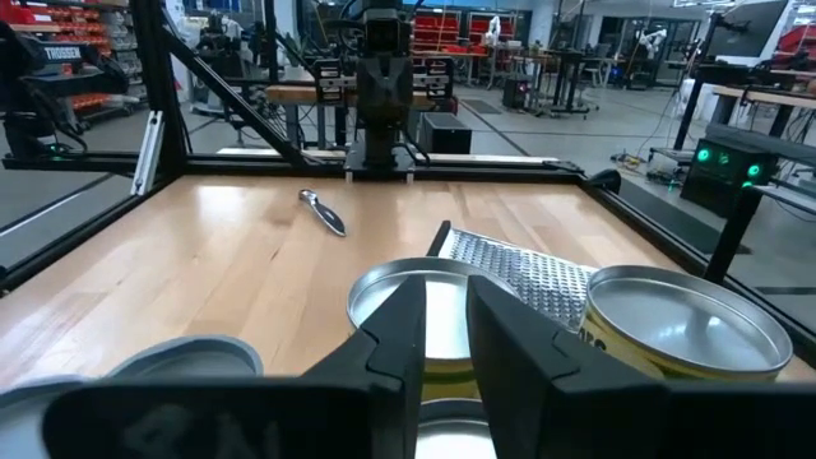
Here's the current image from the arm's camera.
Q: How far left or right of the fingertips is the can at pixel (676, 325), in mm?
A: Measured sideways from the fingers, the position of the can at pixel (676, 325) is 149mm to the right.
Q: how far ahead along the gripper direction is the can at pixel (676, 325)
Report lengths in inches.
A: In the gripper's forward direction, the gap from the tips to the can at pixel (676, 325) measures 4.4in.
